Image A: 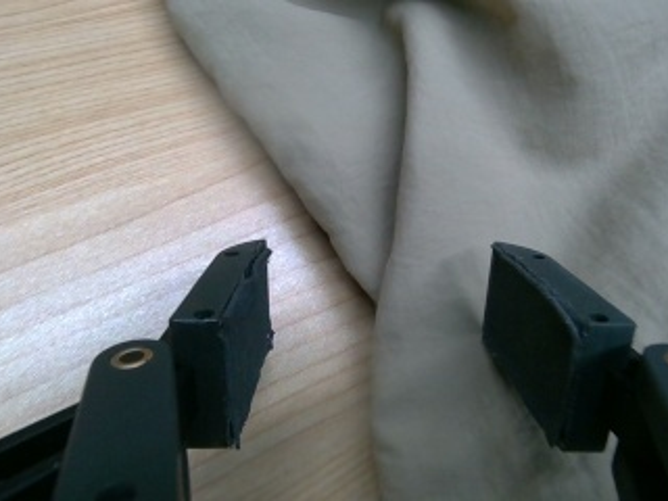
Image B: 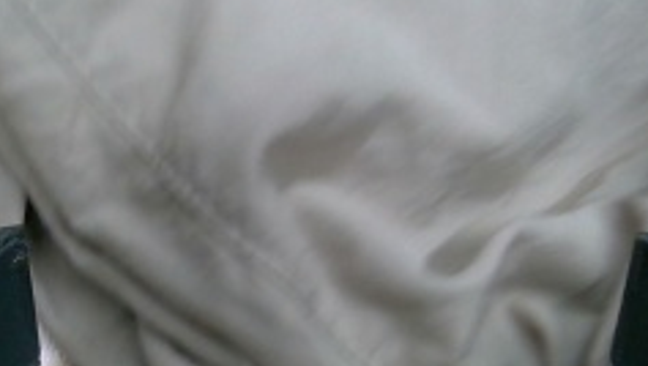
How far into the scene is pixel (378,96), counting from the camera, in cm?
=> Judging by eye, pixel (378,96) is 13.2 cm from the camera.
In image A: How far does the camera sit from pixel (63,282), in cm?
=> In camera coordinates, pixel (63,282) has a depth of 11.0 cm.
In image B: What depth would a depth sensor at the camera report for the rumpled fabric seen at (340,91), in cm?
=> Relative to the camera, the rumpled fabric seen at (340,91) sits at a depth of 12.7 cm.
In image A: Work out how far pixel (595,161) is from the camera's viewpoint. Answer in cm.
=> Along the camera's viewing axis, pixel (595,161) is 12.8 cm out.
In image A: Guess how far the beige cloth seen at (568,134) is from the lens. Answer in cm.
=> The beige cloth seen at (568,134) appears at a camera distance of 12.6 cm.
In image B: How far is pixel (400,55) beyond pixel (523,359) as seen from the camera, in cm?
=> Taking pixel (523,359) as the reference, pixel (400,55) is farther away by 3.9 cm.
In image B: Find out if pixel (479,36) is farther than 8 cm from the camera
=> Yes
